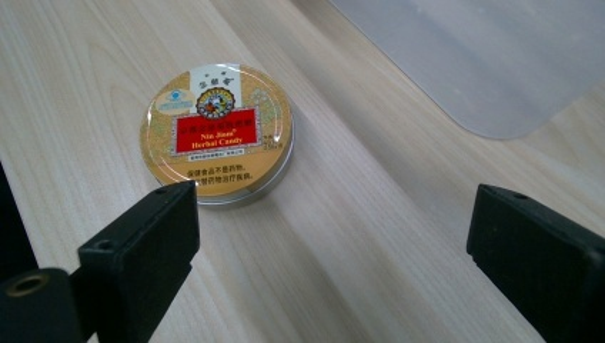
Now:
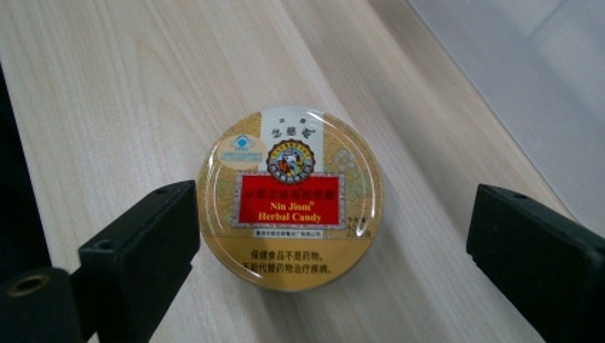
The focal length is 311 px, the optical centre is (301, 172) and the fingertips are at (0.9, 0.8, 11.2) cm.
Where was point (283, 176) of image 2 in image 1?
[210, 114]
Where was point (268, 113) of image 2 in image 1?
[195, 71]
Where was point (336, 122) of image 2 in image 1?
[250, 70]
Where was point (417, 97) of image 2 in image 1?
[325, 54]
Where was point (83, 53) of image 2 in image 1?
[42, 58]
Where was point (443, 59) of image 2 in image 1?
[344, 24]
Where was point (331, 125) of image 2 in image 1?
[246, 72]
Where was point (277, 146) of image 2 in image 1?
[204, 94]
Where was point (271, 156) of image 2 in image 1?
[200, 101]
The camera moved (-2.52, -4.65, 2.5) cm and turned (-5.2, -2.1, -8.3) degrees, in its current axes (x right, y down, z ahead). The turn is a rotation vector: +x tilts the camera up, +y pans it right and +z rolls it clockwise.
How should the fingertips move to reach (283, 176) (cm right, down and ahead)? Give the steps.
In image 1: (210, 114)
Lens distortion: small
Without the rotation = (210, 114) rotated by (5.2, 2.1, 8.3) degrees = (232, 73)
Parallax in y = 73 - 176 = -103 px
Pixels from centre = 73 - 172 = -99 px
Depth = (focal length * move down - pixels from centre * move ahead) / parallax = (311 * (-4.65) - (-99) * 2.5) / (-103) = (-1446.15 - (-247.5)) / (-103) = -1198.65 / (-103) = 11.6 cm
Right of the camera = (x - centre x) * depth / focal length = (283 - 301) * 11.6 / 311 = -0.7 cm
Down from the camera = (y - centre y) * depth / focal length = (176 - 172) * 11.6 / 311 = 0.1 cm
From the fingertips = (right, down, depth) - fingertips = (-0.7, 0.1, 11.6) - (0.9, 0.8, 11.2) = (-1.6, -0.7, 0.4) cm
Between the fingers? maybe
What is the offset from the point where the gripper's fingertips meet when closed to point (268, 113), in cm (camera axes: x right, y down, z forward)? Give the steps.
In image 1: (195, 71)
Lens distortion: small
Without the rotation = (195, 71) rotated by (5.2, 2.1, 8.3) degrees = (222, 26)
Parallax in y = 26 - 113 = -87 px
Pixels from centre = 26 - 172 = -146 px
Depth = (focal length * move down - pixels from centre * move ahead) / parallax = (311 * (-4.65) - (-146) * 2.5) / (-87) = (-1446.15 - (-365)) / (-87) = -1081.15 / (-87) = 12.4 cm
Right of the camera = (x - centre x) * depth / focal length = (268 - 301) * 12.4 / 311 = -1.3 cm
Down from the camera = (y - centre y) * depth / focal length = (113 - 172) * 12.4 / 311 = -2.4 cm
From the fingertips = (right, down, depth) - fingertips = (-1.3, -2.4, 12.4) - (0.9, 0.8, 11.2) = (-2.2, -3.2, 1.2) cm
Between the fingers? no
